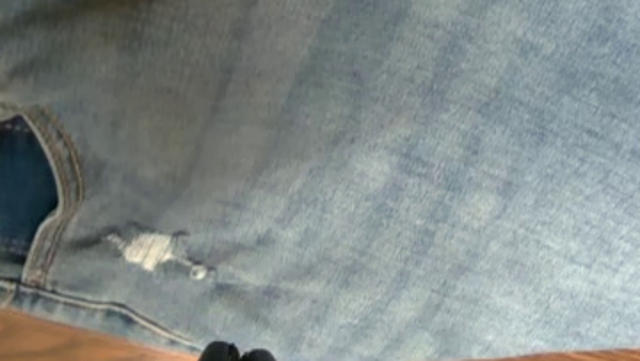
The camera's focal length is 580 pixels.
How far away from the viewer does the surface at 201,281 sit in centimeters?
about 24.3 centimeters
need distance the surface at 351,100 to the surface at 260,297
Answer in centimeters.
about 9.8 centimeters
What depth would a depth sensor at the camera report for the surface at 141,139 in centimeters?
about 20.6 centimeters
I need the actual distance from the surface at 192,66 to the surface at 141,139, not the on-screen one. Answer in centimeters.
about 3.5 centimeters
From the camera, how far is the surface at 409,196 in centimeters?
about 22.9 centimeters
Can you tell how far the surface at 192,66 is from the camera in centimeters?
about 19.4 centimeters
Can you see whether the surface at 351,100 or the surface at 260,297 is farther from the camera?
the surface at 260,297
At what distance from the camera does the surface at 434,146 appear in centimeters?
about 21.9 centimeters
